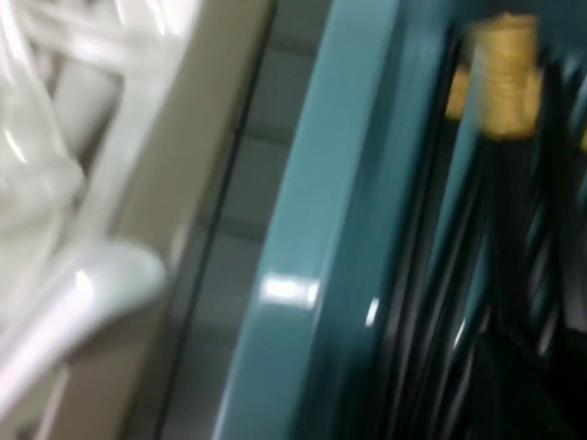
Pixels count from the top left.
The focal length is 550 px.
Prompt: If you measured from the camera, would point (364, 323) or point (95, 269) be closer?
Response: Point (95, 269)

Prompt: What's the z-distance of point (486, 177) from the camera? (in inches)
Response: 7.6 inches

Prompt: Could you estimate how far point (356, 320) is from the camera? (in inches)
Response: 7.3 inches

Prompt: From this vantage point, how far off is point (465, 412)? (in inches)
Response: 7.2 inches

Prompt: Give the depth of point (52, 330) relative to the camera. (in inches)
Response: 4.2 inches

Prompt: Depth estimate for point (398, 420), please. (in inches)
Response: 7.2 inches

